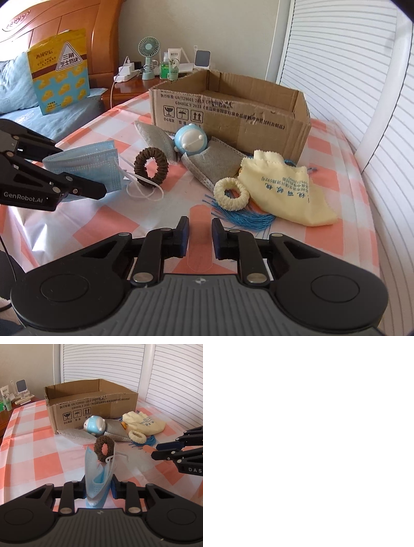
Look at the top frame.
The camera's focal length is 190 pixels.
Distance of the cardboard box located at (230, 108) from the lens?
Approx. 25.0 cm.
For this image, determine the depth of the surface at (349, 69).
Approx. 36.1 cm.
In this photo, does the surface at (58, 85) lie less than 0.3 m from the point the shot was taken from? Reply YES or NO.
NO.
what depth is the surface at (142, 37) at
Approx. 79.2 cm.
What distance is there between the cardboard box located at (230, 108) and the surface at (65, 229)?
Approx. 25.4 cm.
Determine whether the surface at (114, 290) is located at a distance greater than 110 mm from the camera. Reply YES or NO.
NO.
